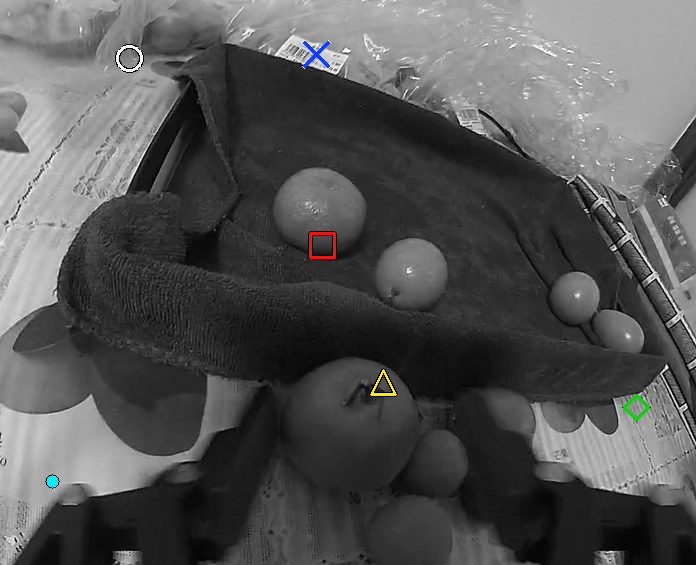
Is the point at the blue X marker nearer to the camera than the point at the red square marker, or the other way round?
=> The point at the red square marker, it seems.
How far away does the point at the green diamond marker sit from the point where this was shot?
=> Roughly 219 mm from the viewpoint.
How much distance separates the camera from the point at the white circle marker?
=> Approximately 221 mm.
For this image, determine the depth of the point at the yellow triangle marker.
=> 112 mm, roughly.
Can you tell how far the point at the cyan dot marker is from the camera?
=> The point at the cyan dot marker sits about 81 mm away.
